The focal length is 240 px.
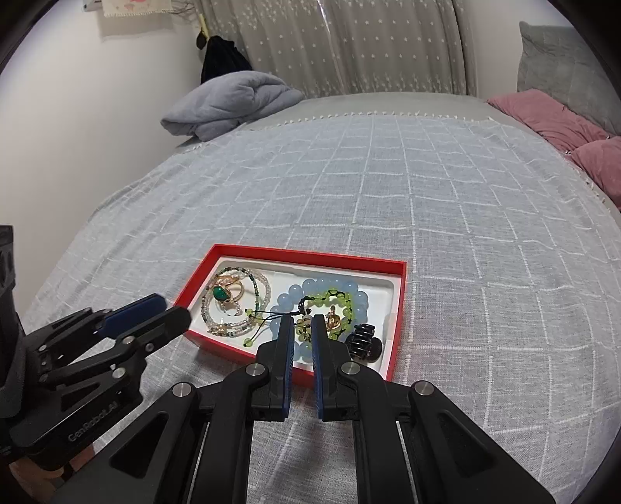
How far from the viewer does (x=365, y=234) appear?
0.26 metres

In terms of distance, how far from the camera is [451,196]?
0.919ft

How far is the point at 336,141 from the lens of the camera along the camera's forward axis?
1.602 ft

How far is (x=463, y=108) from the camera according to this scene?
24.91 inches

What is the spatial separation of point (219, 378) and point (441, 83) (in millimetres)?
1995

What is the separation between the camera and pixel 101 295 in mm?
305

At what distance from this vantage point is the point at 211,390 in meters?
0.07

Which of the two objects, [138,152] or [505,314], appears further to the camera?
[138,152]

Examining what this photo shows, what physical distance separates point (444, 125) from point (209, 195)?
0.62 m

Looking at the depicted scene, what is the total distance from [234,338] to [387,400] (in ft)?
0.44

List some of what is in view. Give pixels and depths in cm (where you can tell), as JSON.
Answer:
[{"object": "green bead bracelet", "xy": [338, 297]}, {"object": "blue bead bracelet", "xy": [295, 291]}, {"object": "small gold earring", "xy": [333, 321], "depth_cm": 15.3}, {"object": "green stone", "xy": [221, 294], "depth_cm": 19.0}, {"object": "folded grey blanket", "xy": [233, 101], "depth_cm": 82.1}, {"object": "red box", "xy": [311, 254], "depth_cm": 18.9}]

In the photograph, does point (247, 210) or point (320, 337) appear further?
point (247, 210)

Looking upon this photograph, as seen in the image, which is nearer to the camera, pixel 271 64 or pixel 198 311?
pixel 198 311

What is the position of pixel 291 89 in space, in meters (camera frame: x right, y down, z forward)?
(-0.070, -0.955, 1.076)

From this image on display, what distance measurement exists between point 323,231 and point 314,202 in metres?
0.07

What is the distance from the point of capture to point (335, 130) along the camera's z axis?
55.0 centimetres

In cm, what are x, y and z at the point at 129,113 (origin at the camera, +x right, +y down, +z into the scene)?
(-122.3, -104.1, 109.1)

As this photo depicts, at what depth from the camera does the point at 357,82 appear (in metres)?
1.48
